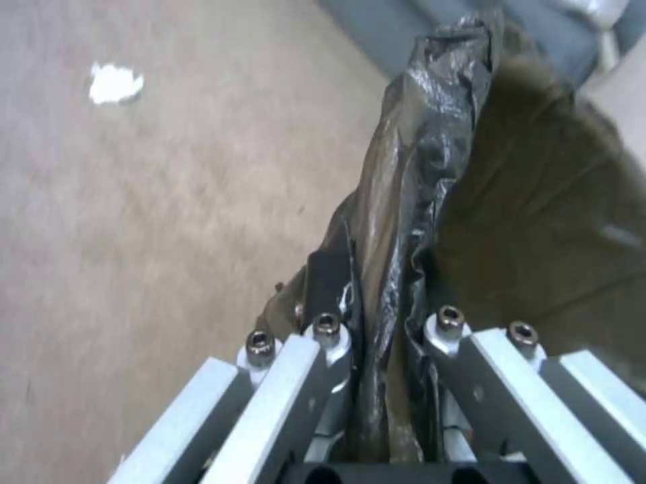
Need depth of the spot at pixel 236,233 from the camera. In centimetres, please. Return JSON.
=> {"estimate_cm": 51}
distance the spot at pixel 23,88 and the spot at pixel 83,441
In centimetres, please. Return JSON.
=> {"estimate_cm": 45}
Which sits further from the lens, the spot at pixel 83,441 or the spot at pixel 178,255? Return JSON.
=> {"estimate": "spot at pixel 178,255"}
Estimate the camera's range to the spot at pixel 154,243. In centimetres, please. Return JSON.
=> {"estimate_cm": 45}
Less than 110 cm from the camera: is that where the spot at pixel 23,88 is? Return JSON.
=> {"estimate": true}
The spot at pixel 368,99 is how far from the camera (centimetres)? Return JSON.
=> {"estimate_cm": 88}
